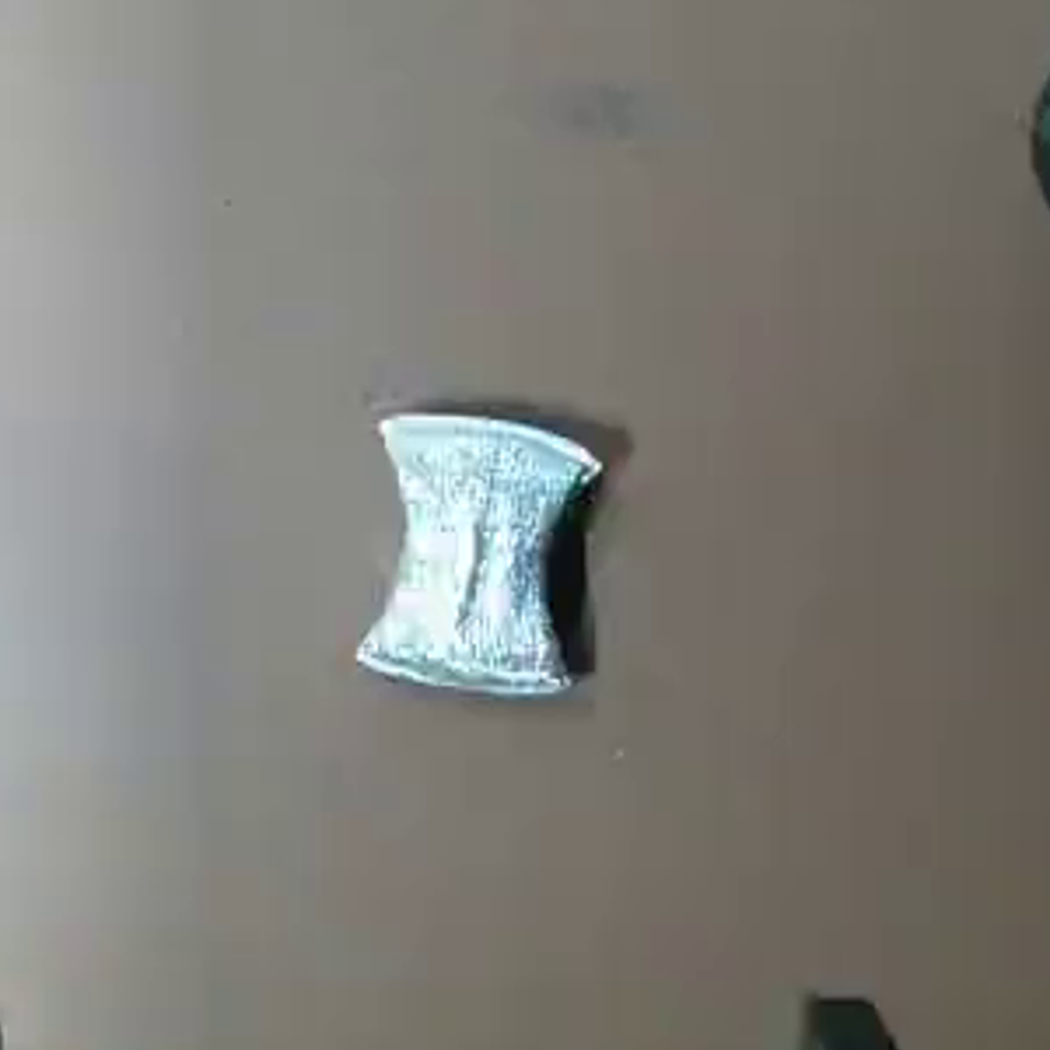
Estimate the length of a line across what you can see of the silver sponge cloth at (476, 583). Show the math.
Actual size: about 12.3 cm
Endpoints: (465, 692), (494, 417)
Size in the image = sqrt((494 - 465)^2 + (692 - 417)^2) = 277 px
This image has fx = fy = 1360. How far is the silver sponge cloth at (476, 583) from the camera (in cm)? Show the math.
Depth = focal length * actual size / size in the image = 1360 * 12.3 / 277 = 60.4 cm
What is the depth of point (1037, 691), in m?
0.610
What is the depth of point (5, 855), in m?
0.637
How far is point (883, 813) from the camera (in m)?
0.622
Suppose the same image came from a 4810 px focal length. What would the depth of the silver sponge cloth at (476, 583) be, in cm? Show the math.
Depth = focal length * actual size / size in the image = 4810 * 12.3 / 277 = 213.6 cm
